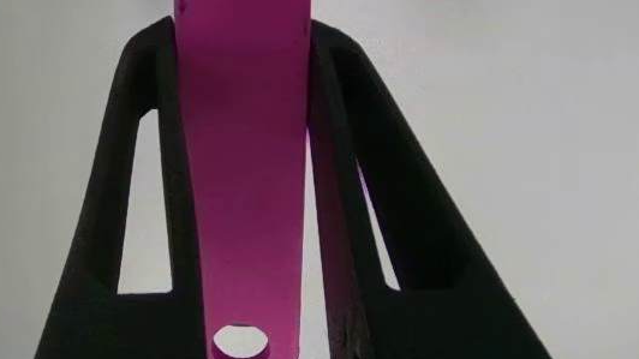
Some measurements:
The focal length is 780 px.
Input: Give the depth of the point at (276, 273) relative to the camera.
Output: 5.2in
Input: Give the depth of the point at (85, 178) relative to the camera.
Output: 8.6in
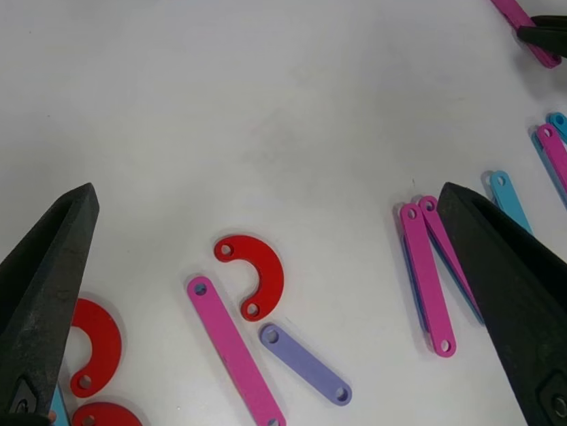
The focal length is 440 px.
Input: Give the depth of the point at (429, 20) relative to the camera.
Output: 18.3in
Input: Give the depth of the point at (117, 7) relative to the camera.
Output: 14.5in
